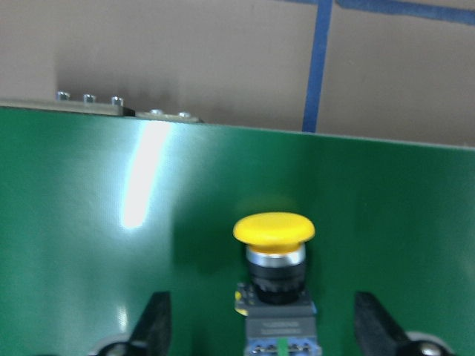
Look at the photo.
camera image wise should i go up or down to be aiming at the yellow button at 271,233
Answer: Up
Is the yellow button at 271,233 beyond where the jaws end up after a 0.033 metres advance along their pointing direction?
Answer: No
Where does the yellow button at 271,233 sit laterally compared with the fingertips?
Answer: Right 0.003 metres
